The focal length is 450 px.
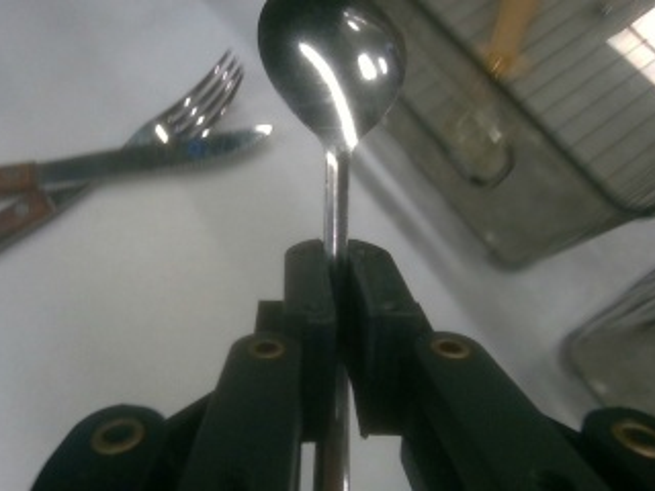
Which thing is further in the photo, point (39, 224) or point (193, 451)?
point (39, 224)

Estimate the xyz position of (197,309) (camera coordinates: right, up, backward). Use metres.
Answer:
(-0.055, -0.027, -0.184)

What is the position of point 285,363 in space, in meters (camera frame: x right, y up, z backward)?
(-0.006, -0.017, -0.064)

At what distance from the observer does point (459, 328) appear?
188 mm

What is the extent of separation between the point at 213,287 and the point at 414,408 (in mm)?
133

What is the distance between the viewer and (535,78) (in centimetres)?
22.0

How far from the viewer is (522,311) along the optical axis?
0.629 ft

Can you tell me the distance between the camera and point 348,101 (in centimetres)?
8.8

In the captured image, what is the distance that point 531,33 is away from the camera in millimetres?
227

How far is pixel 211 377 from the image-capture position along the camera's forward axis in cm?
17.8

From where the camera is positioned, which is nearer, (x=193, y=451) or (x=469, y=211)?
(x=193, y=451)

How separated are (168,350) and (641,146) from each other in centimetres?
22.9

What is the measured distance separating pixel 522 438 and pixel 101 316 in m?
0.17

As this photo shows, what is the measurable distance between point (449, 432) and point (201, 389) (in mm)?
141

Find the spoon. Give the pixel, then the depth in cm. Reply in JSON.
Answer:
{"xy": [332, 62], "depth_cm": 8.6}

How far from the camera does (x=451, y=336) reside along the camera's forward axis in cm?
7.3

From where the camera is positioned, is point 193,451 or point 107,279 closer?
point 193,451

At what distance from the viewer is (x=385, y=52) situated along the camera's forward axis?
89 millimetres
